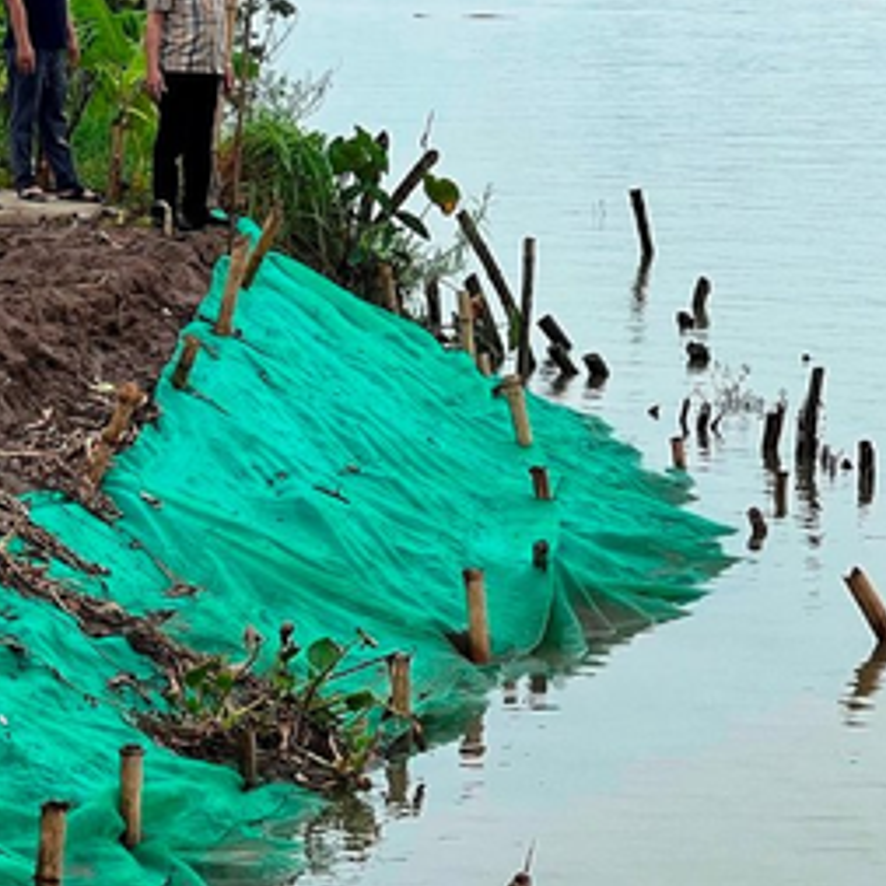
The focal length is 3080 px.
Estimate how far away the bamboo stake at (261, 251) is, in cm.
1344.5
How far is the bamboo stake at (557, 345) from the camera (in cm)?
1954.7
